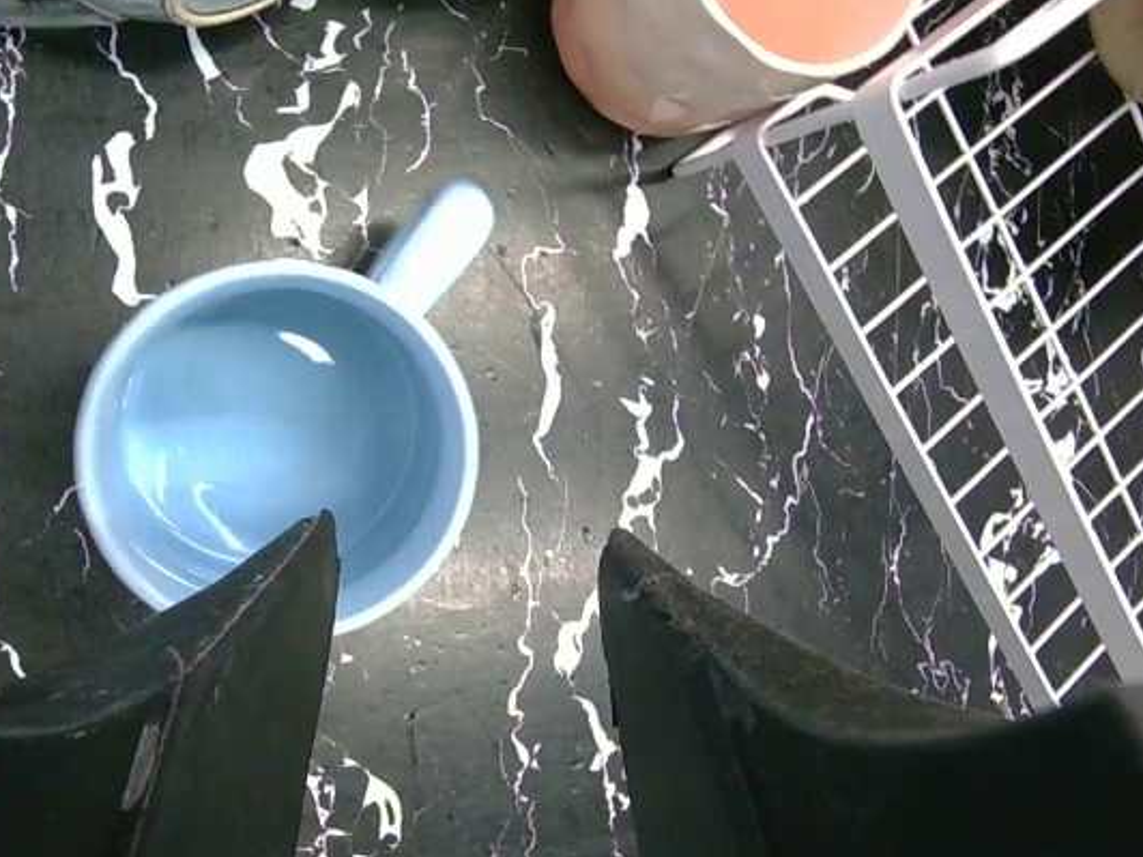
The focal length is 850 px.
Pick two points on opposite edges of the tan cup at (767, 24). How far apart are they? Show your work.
True size ≈ 10.8 cm
Edges: (553, 24), (907, 24)
Size in pixels = 907 - 553 = 354 px
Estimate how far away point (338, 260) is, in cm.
28.0
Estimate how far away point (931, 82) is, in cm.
20.2
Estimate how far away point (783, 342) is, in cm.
33.8
